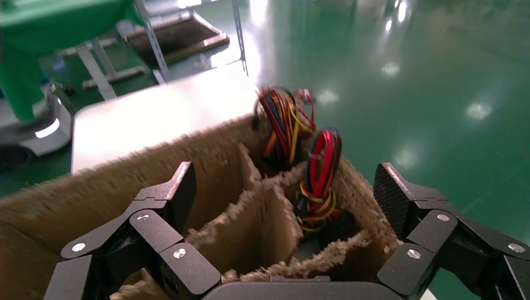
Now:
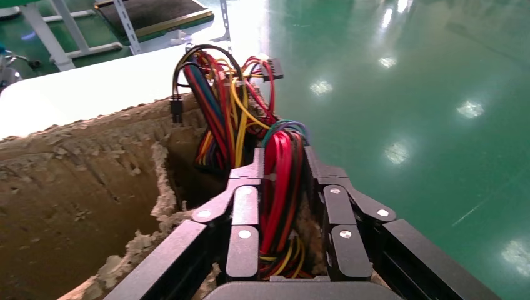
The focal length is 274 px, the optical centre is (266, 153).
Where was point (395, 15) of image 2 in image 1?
[395, 25]
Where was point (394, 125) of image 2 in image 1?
[398, 128]
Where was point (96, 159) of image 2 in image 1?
[205, 154]
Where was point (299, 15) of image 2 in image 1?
[304, 32]
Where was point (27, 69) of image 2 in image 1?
[65, 96]
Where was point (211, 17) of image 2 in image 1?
[226, 40]
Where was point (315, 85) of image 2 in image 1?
[323, 96]
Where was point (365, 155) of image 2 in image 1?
[373, 156]
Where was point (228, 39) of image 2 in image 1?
[243, 60]
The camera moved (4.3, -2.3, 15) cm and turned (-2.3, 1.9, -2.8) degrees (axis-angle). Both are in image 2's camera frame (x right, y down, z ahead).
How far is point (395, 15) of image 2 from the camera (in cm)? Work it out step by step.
In image 1: (395, 25)
Lens distortion: small
With the camera's turn undone = (395, 25) rotated by (2.3, -1.9, 2.8) degrees = (393, 20)
Disparity in y = 20 − 15 = 5 px, too small to triangulate
Depth ≈ 243.2 cm
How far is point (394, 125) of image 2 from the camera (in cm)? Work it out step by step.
In image 1: (398, 128)
Lens distortion: small
With the camera's turn undone = (398, 128) rotated by (2.3, -1.9, 2.8) degrees = (389, 124)
Disparity in x = 389 − 394 = -5 px, too small to triangulate
Depth ≈ 149.8 cm
